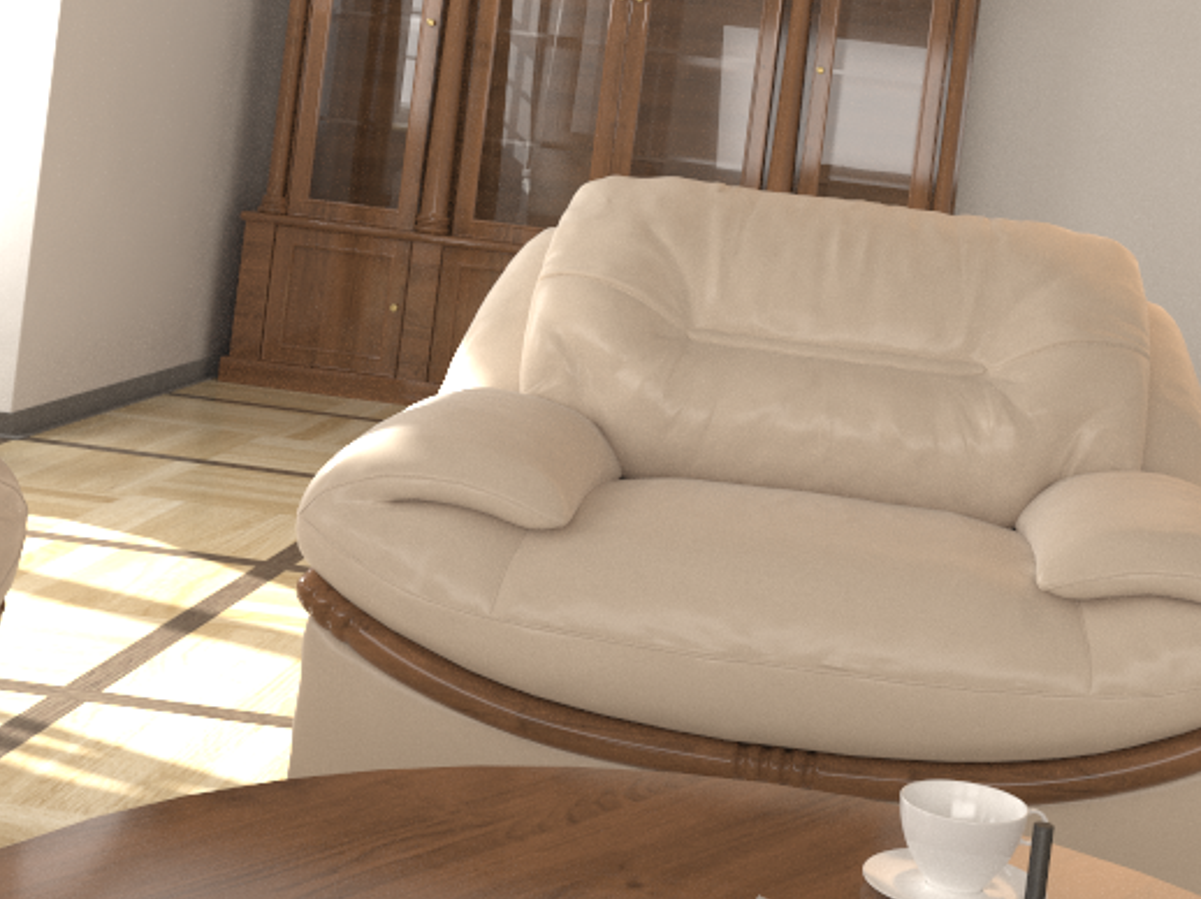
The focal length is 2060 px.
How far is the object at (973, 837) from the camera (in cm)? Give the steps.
Opposite edges: (901, 817), (1031, 817)
Actual size: about 10.5 cm
Apparent size = 1031 - 901 = 130 px
Depth = focal length * actual size / apparent size = 2060 * 10.5 / 130 = 166.4 cm
